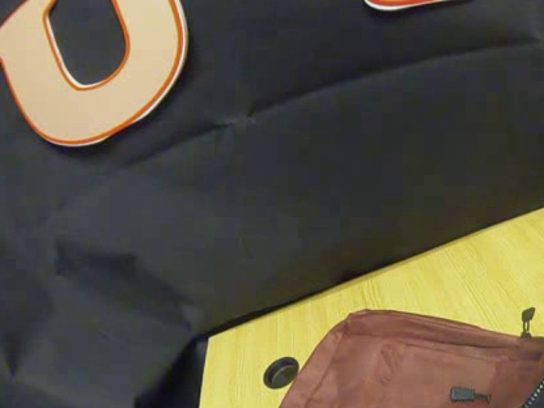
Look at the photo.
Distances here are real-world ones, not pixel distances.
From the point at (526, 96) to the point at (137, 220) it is 51.4 cm.
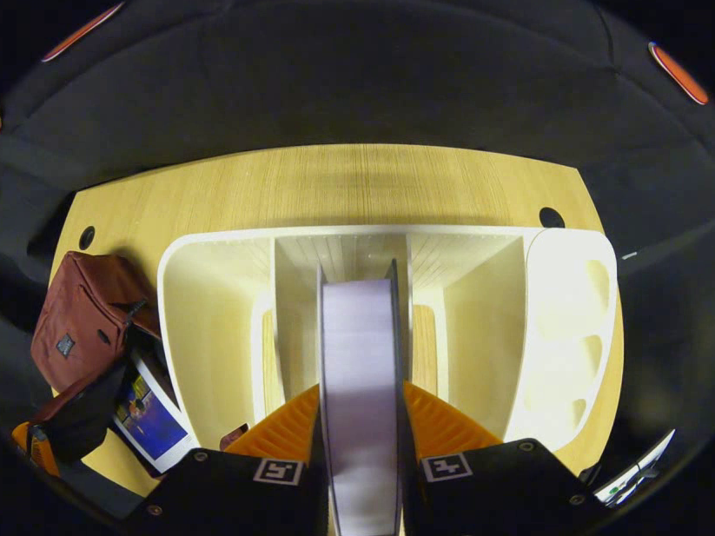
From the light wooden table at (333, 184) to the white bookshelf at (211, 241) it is 26.1 cm.
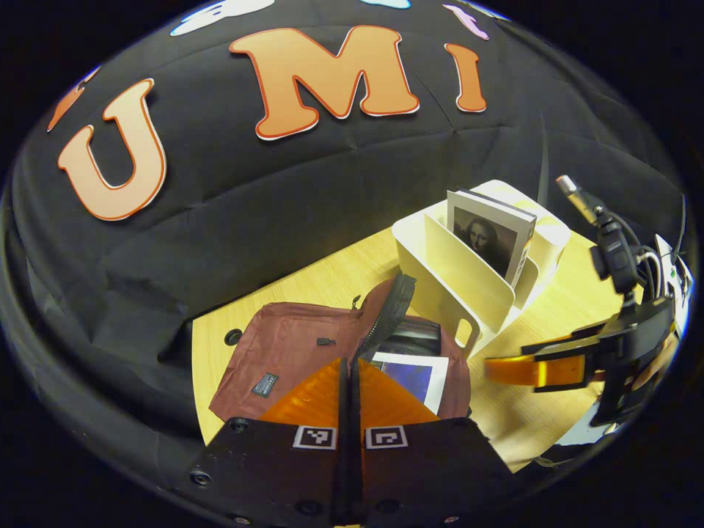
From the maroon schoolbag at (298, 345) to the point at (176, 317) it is 45.5 cm.
